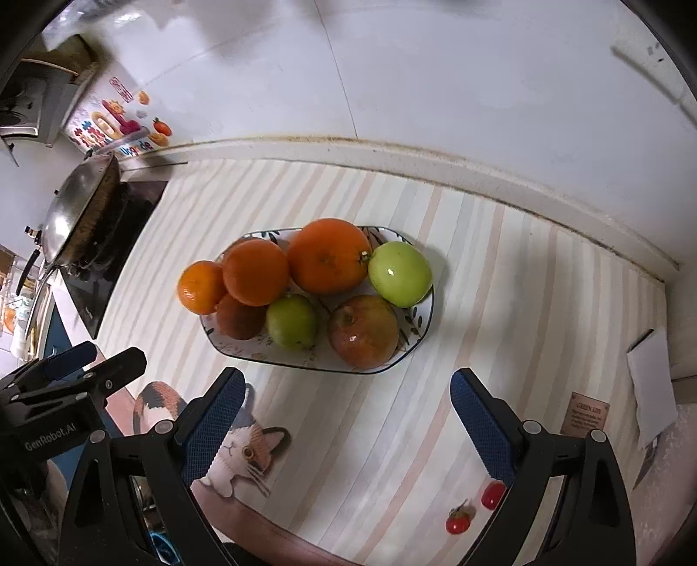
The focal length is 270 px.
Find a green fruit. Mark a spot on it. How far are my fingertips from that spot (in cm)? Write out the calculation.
Where the fingertips would meet: pixel (348, 370), depth ≈ 12.9 cm
Green fruit: pixel (400, 274), depth ≈ 22.5 cm
Forward = object depth − fingertip depth = 22.5 − 12.9 = 9.6 cm
Right of the fingertips ≈ 4.4 cm
Down from the fingertips ≈ -5.5 cm
Straight-line distance = √(forward² + right² + down²) = √(9.6² + 4.4² + (-5.5)²) = 11.9 cm
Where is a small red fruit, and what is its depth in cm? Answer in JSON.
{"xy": [492, 496], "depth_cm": 18.3}
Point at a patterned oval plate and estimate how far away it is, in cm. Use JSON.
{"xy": [414, 321], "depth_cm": 25.7}
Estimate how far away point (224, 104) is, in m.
0.311
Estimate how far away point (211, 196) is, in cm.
41.7
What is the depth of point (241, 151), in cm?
40.9
